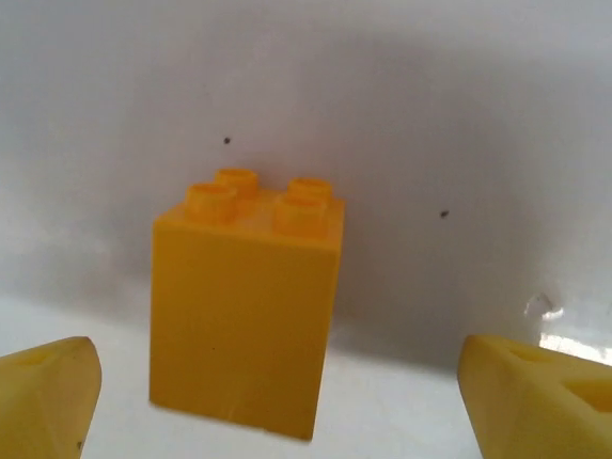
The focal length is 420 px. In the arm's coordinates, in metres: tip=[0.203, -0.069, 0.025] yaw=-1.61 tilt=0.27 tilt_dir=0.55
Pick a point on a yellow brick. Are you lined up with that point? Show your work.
Yellow brick: at (244, 315)
Going straight down, the gripper lands at: (277, 358)
Offset right in the picture ≈ -0.003 m
Offset up in the picture ≈ 0.021 m
Picture right, in the arm's axes = (cos(yaw), sin(yaw)) = (cos(-1.61), sin(-1.61)) = (-0.039, -0.999)
Picture up, in the arm's axes = (-sin(yaw), cos(yaw)) = (0.999, -0.039)
Move = offset right × picture right + offset up × picture up = -0.003 × (-0.039, -0.999) + 0.021 × (0.999, -0.039) = (0.021, 0.002) m
New position = tip + move = (0.203, -0.069) + (0.021, 0.002) = (0.224, -0.067) m
Length of the move = √(0.021² + 0.002²) = 0.021 m
Lined up (within 0.02 m)? 0.021 ≥ 0.02, so no
